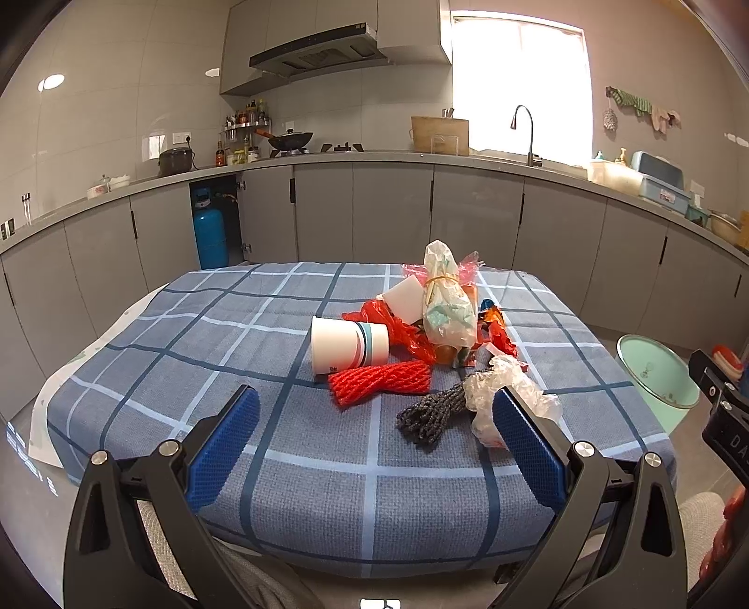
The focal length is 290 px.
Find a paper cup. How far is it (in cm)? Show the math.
Location: (341, 345)
Edges: (311, 345), (388, 345)
Apparent span = 388 - 311 = 77 px
Real span ≈ 8.7 cm
Depth = focal length · real span / apparent span = 290 · 8.7 / 77 = 32.8 cm
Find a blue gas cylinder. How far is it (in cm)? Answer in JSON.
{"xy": [209, 223], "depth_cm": 160.1}
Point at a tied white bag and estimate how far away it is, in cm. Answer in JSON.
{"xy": [480, 385], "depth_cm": 24.6}
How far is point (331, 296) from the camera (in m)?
0.526
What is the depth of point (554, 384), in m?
0.315
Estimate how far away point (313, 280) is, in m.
0.584
